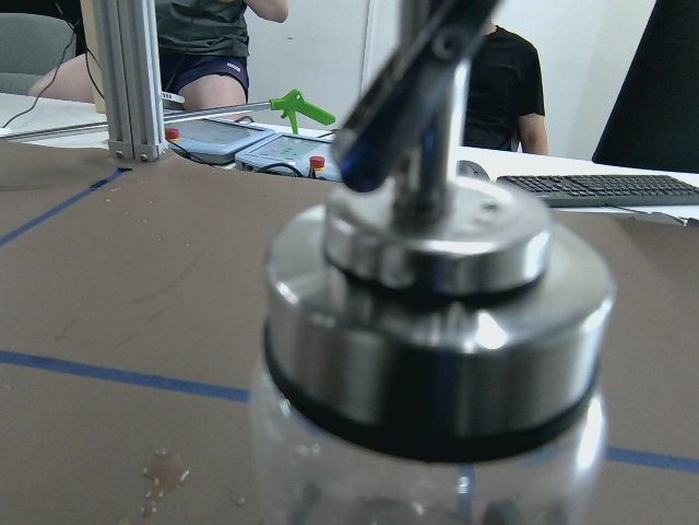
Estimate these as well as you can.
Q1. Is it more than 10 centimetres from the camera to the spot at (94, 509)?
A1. Yes.

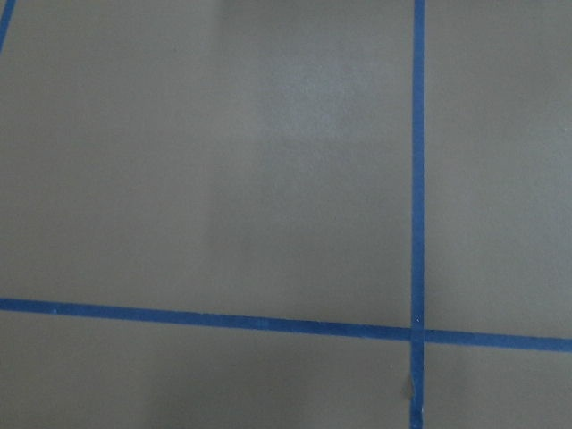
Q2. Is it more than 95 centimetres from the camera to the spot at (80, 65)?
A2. No.

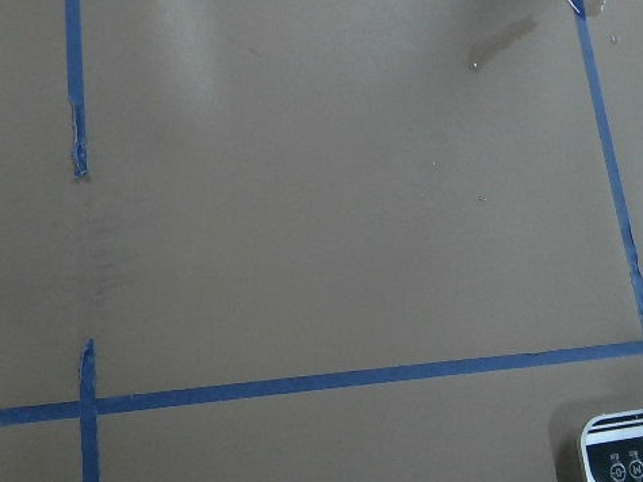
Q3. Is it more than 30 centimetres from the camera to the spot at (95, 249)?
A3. Yes.

